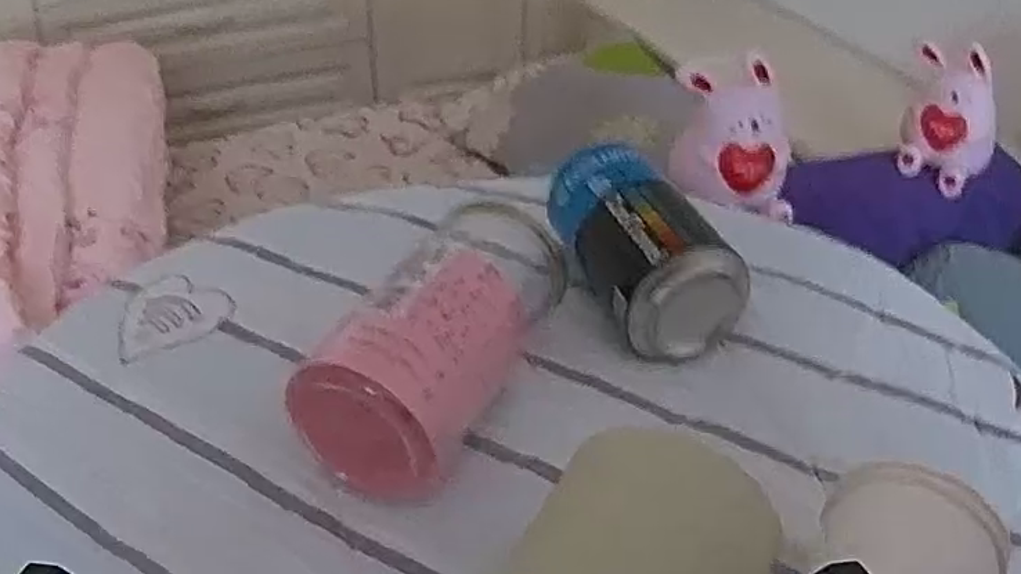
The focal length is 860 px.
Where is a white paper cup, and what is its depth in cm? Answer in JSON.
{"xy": [922, 529], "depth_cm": 23.2}
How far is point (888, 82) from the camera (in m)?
1.372
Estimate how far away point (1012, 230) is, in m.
0.837
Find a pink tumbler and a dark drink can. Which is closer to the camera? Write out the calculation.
Pink tumbler: at (390, 397), depth ≈ 30.3 cm
Dark drink can: at (660, 267), depth ≈ 36.9 cm
Depths: 30.3 < 36.9
Closer: pink tumbler
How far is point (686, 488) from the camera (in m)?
0.246
